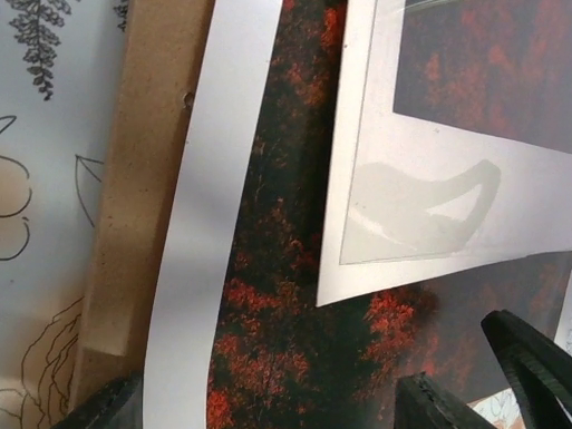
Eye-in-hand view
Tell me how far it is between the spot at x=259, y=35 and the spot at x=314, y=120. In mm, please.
approx. 25 millimetres
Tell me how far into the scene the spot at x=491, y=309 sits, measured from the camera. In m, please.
approx. 0.221 metres
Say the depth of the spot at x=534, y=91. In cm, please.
approx. 20.6 centimetres
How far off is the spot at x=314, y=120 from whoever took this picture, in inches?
approx. 4.7 inches
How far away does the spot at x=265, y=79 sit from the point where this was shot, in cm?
approx. 10.6 centimetres
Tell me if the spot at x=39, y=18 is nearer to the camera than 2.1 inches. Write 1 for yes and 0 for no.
0
